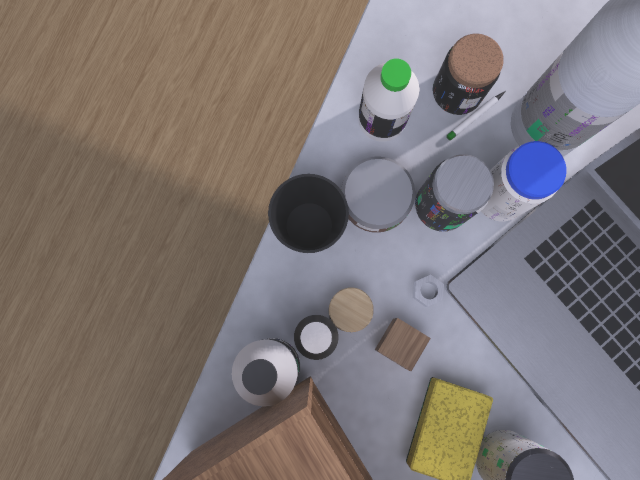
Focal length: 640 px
Report the depth value at the jar at <468, 73>.
roughly 0.683 meters

Judging by depth only, is the block at <402, 344> nearer to the viewer than the bottle at <266, 371>? Write 1 for yes and 0 for no.
0

how far away is point <457, 429> from the camera in this shot
roughly 0.691 meters

Report the depth value at point <616, 478>.
roughly 0.709 meters

Say the depth of point <315, 306>.
roughly 0.746 meters

What distance is point <467, 393> from the camera at?
roughly 0.696 meters

Next, the distance between the block at <402, 344> and the bottle at <266, 371>.
roughly 0.199 meters

For point <452, 213> and point <546, 7>, whose distance to the camera is larger?
point <546, 7>

